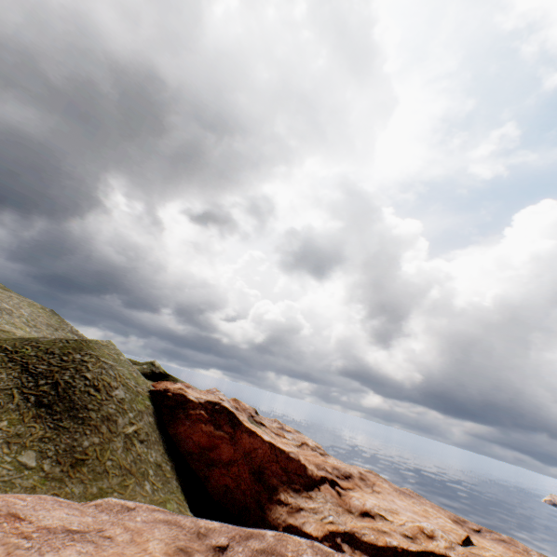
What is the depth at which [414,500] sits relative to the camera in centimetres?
4744

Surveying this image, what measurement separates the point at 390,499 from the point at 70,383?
150ft

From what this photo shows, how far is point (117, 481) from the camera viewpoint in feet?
80.6

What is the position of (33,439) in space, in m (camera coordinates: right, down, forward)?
(-19.49, 12.87, 23.56)

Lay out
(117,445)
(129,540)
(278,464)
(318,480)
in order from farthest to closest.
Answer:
1. (318,480)
2. (278,464)
3. (117,445)
4. (129,540)

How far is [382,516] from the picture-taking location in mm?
37612

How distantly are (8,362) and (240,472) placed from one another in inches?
1048

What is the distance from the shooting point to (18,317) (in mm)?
52645

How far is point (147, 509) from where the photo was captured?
21.7 m

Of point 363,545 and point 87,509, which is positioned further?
point 363,545

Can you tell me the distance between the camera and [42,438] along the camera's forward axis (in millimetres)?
23936

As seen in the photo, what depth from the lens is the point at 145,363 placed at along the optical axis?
58625 millimetres

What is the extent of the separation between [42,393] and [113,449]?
839cm

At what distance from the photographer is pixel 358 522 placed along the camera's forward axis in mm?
34676

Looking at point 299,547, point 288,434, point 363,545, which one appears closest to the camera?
point 299,547

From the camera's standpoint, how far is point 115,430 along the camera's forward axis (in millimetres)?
28759

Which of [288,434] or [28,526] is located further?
[288,434]

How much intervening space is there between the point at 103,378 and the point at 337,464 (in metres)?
40.7

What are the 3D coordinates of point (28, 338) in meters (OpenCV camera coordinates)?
(-29.75, 7.25, 35.26)

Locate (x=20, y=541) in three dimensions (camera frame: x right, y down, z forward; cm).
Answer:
(-1302, 1334, 1489)

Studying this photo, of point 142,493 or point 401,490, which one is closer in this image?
point 142,493

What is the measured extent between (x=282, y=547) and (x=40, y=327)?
187 ft

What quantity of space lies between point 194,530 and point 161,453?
12.0 metres
